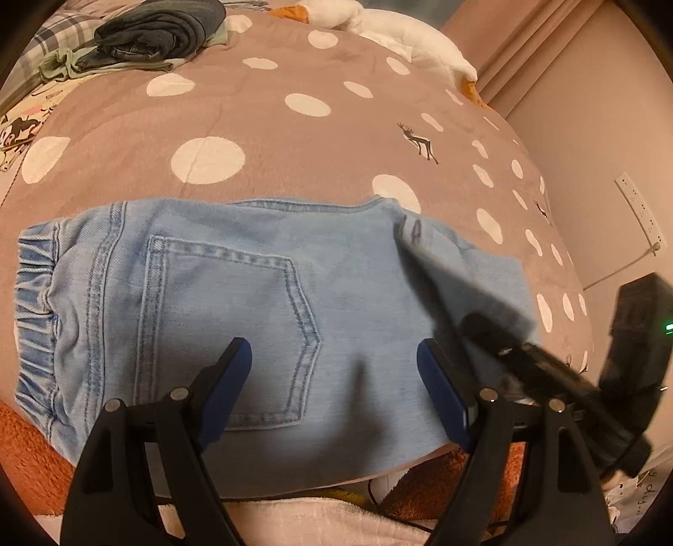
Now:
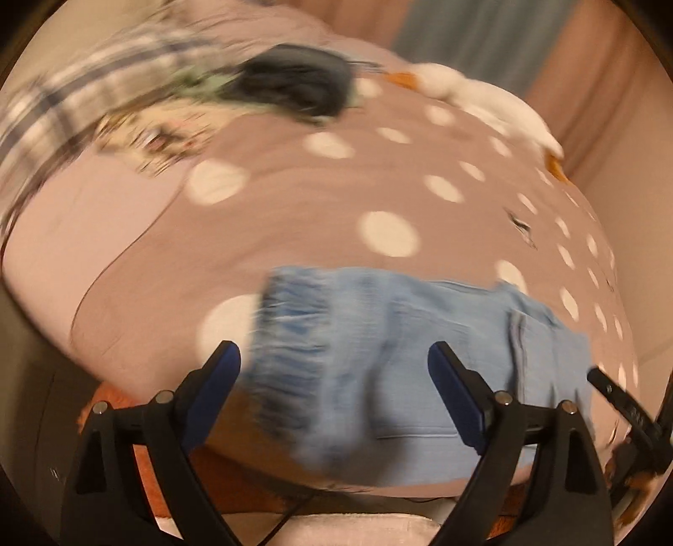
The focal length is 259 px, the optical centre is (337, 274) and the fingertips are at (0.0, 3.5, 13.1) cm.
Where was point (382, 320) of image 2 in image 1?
[125, 265]
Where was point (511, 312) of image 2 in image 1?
[390, 232]
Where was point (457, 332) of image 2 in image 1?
[270, 269]
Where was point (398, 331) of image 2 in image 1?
[155, 278]
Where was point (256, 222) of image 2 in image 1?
[64, 185]
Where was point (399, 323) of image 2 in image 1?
[156, 267]
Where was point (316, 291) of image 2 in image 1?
[52, 244]
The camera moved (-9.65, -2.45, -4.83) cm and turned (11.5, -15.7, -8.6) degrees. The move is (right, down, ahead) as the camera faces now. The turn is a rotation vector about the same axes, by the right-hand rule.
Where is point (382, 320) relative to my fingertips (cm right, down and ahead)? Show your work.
In image 1: (125, 265)
Lens distortion: too large to triangulate
Estimated depth ≈ 16.3 cm
Right of the camera = (x - centre x) · depth / focal length = (382 - 337) · 16.3 / 259 = 2.8 cm
Down from the camera = (y - centre y) · depth / focal length = (320 - 274) · 16.3 / 259 = 2.9 cm
Offset = (right, down, depth) - fingertips = (2.8, 2.9, 16.3) - (0.0, 3.5, 13.1) = (2.8, -0.6, 3.2) cm
Would closing now pinch that exact spot? no
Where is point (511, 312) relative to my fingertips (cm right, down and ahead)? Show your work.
In image 1: (390, 232)
Lens distortion: too large to triangulate
Estimated depth ≈ 23.2 cm
Right of the camera ≈ 18.9 cm
Down from the camera ≈ 4.1 cm
Offset = (right, down, depth) - fingertips = (18.9, 4.1, 23.2) - (0.0, 3.5, 13.1) = (18.9, 0.6, 10.1) cm
Would closing now pinch that exact spot? no
